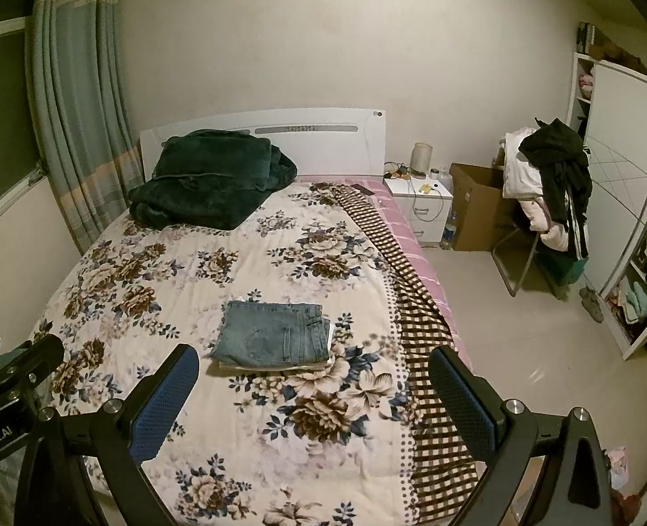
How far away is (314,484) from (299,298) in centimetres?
66.3

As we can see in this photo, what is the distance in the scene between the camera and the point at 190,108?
174.8 cm

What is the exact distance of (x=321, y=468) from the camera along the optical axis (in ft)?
1.90

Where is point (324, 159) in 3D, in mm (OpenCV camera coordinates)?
(13, -783, 1989)

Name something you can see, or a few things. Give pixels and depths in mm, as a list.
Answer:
- floral quilted bed [144, 286]: 1063 mm
- folded blue denim pants [273, 330]: 845 mm

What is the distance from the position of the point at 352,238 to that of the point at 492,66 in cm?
197.3

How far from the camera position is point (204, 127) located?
1.82 m

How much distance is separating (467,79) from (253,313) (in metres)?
2.27

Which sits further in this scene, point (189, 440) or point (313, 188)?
point (313, 188)

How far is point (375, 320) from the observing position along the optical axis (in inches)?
37.51

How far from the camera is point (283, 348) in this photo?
0.79 m

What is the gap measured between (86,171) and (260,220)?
1350 mm

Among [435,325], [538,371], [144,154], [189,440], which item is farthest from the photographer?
[144,154]

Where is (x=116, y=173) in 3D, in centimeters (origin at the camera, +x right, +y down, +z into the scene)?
(-161.9, -71.6, 164.3)

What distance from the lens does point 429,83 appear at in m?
1.69

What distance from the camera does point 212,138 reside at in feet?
5.38

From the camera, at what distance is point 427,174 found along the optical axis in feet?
6.98

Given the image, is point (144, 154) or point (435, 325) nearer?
point (435, 325)
